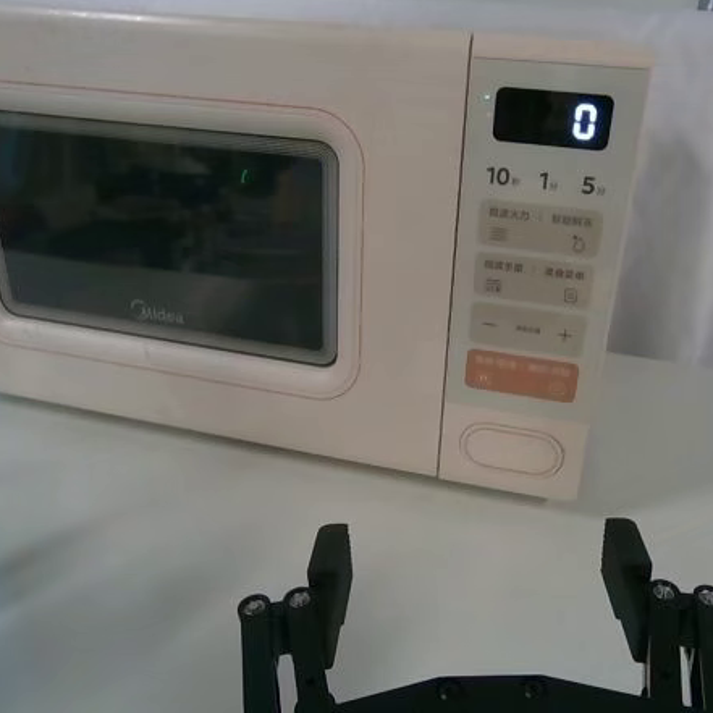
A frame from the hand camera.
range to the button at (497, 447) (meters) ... 0.356
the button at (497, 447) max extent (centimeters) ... 5.6
